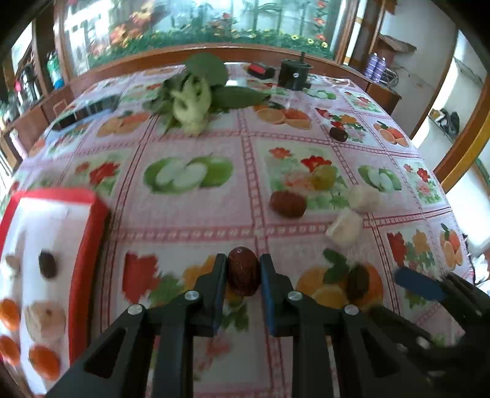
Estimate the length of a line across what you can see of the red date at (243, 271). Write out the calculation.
Actual span ≈ 3.2 cm
Endpoints: (243, 246), (243, 297)
Span in the image = 297 - 246 = 51 px
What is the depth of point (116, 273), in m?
0.112
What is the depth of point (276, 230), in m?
0.145
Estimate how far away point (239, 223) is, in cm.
14.5
